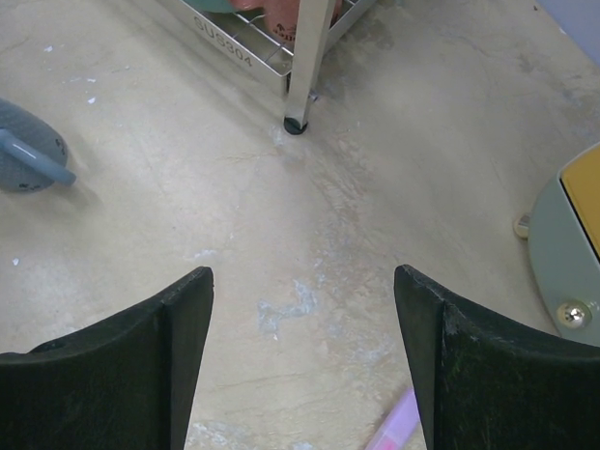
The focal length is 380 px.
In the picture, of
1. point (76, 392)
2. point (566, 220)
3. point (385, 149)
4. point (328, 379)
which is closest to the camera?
point (76, 392)

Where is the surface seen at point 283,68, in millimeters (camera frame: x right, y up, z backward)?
(-17, 162, -394)

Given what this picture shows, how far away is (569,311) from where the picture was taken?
29.6 cm

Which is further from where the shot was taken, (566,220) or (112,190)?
(112,190)

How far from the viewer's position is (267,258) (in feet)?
1.15

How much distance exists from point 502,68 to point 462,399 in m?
0.43

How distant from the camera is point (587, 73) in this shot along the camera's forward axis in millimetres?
417

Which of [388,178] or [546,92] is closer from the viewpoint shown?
[388,178]

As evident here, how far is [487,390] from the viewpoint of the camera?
0.07 metres

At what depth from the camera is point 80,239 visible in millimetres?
342

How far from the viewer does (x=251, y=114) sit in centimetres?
37.9

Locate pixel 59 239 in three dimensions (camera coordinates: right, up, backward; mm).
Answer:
(-216, -13, -341)

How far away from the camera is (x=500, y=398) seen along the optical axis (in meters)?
0.07

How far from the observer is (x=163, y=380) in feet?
0.32

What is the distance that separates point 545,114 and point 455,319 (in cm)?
41.2

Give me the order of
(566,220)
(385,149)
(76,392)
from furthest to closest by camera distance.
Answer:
(385,149)
(566,220)
(76,392)

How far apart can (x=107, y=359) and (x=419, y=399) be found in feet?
0.30

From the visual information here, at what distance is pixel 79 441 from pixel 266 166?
0.32 metres

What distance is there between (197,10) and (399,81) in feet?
0.69

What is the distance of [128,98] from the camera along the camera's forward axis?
1.229 feet

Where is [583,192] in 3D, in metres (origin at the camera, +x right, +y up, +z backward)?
(0.203, 0.023, -0.265)

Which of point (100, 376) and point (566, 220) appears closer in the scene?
point (100, 376)

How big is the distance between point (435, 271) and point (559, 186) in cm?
12.5
